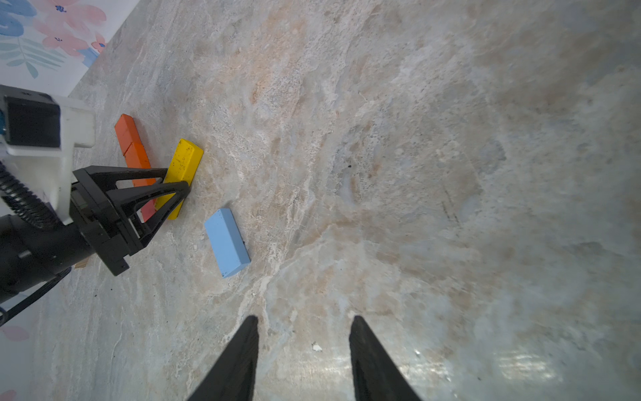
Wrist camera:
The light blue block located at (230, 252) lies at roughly 22 cm from the camera.
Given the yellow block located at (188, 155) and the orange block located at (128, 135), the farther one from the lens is the orange block.
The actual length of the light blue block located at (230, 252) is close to 6 cm.
